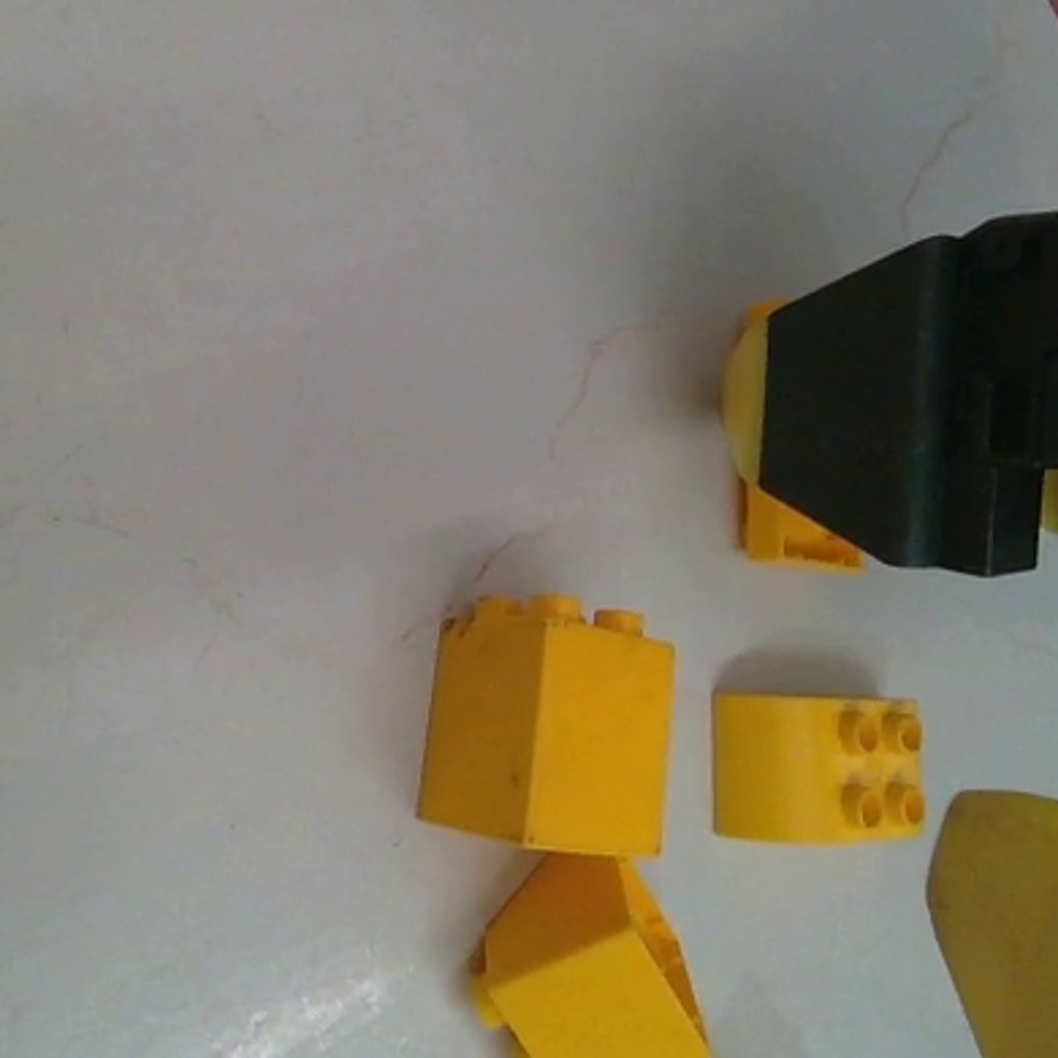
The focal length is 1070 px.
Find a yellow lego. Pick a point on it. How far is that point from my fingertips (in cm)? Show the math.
Where the fingertips would meet: pixel (396, 851), depth ≈ 9.4 cm
Yellow lego: pixel (549, 701), depth ≈ 18.0 cm
Ahead = object depth - fingertip depth = 18.0 - 9.4 = 8.6 cm
Right of the fingertips ≈ 2.7 cm
Down from the fingertips ≈ 0.7 cm
Total distance = sqrt(ahead^2 + right^2 + down^2) = sqrt(8.6^2 + 2.7^2 + 0.7^2) = 9.0 cm
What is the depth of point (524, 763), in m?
0.18
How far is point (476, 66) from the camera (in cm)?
23.4
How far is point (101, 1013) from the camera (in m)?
0.17
